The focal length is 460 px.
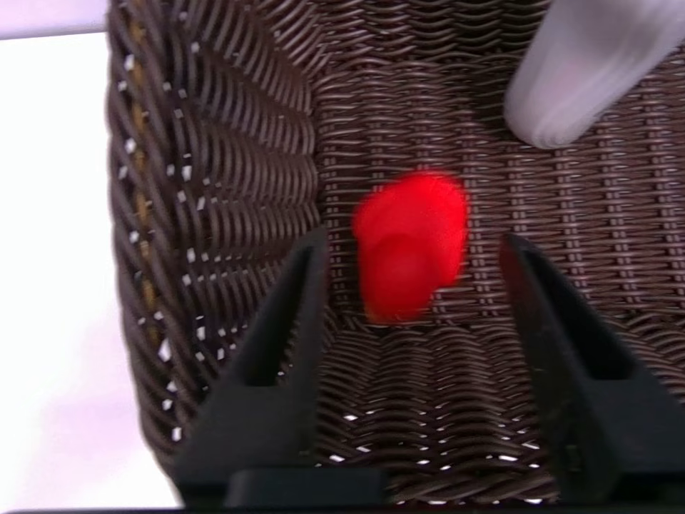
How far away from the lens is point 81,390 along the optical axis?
241mm

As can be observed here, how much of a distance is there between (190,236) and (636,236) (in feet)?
0.610

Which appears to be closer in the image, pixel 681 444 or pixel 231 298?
pixel 681 444

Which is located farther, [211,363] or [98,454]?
[98,454]

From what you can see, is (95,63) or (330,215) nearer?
(330,215)

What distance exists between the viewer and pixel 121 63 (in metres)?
0.129

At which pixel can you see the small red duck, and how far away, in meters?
(412, 238), 0.164 meters

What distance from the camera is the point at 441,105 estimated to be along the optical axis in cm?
21.5

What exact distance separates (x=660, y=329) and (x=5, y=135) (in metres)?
0.340

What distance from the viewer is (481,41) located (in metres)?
0.207

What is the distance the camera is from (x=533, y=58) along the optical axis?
15.2 centimetres

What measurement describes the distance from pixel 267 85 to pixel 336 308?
0.101 m

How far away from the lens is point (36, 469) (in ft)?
0.791

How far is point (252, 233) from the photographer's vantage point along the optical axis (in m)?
0.169

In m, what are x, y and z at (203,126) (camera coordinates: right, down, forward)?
(-0.043, -0.041, 0.148)

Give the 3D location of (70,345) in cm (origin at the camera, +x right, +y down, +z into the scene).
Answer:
(-13.8, 4.5, 24.5)

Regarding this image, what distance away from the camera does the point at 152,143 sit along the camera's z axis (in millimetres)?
129

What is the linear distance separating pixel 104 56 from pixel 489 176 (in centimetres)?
21.4
